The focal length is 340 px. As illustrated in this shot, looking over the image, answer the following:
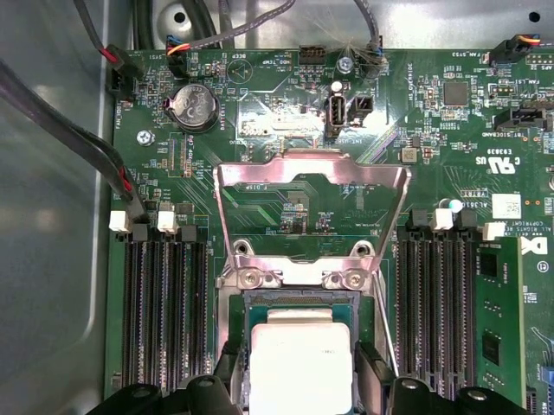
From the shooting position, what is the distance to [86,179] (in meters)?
0.15

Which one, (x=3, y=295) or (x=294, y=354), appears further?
(x=294, y=354)

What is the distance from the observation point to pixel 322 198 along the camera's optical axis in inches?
6.26

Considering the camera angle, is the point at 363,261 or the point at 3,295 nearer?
the point at 3,295

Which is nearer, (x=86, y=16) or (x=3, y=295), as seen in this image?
(x=3, y=295)

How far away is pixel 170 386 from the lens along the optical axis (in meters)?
0.15

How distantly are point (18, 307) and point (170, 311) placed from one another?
5.8 cm

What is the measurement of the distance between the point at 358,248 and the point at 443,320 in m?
0.05

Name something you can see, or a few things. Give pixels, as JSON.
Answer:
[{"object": "cpu cover", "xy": [260, 173]}]

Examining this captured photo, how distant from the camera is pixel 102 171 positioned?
118mm

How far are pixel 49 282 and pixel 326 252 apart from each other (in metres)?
0.11

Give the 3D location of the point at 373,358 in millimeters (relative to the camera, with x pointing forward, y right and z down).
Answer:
(129, 36, 56)

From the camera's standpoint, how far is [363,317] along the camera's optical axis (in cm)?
15.4

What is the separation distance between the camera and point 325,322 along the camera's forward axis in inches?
5.78

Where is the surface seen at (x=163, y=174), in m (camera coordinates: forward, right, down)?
(0.161, -0.054, -0.018)

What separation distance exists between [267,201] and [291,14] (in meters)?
0.10

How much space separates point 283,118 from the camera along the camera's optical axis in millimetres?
162

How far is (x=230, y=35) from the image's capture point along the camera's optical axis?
0.14 metres
